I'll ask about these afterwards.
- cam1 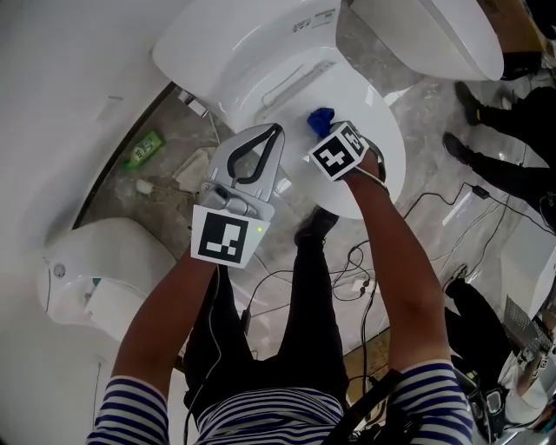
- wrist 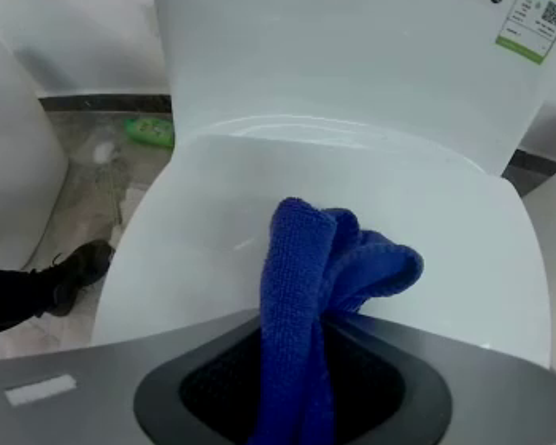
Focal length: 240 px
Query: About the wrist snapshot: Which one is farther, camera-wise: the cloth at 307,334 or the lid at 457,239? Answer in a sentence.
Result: That would be the lid.
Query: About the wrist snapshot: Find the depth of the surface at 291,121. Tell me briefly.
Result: Maybe 22.9 cm.
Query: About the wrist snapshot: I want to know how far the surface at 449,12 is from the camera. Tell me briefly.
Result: About 11.7 cm.
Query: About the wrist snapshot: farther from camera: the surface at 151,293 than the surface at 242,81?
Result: No
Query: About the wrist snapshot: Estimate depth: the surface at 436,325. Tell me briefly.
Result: About 13.6 cm from the camera.
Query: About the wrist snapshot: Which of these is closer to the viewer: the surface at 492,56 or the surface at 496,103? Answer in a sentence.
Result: That's the surface at 492,56.
